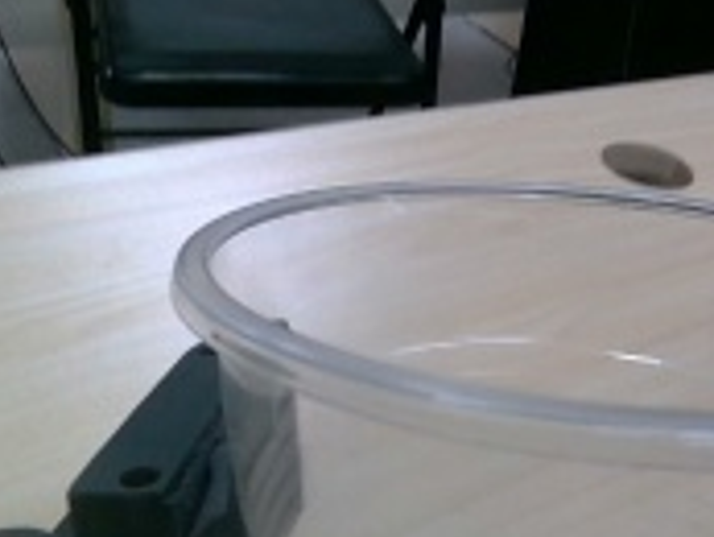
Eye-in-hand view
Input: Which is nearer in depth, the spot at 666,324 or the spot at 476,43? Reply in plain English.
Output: It looks like the spot at 666,324 is nearer.
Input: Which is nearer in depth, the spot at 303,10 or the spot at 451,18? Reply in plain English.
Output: It looks like the spot at 303,10 is nearer.
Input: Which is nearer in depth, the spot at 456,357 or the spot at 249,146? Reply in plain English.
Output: It looks like the spot at 456,357 is nearer.
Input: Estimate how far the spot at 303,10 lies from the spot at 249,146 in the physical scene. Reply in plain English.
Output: Roughly 85.7 cm in a straight line.
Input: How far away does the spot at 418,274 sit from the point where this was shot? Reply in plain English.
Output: Depth: 12.7 cm.
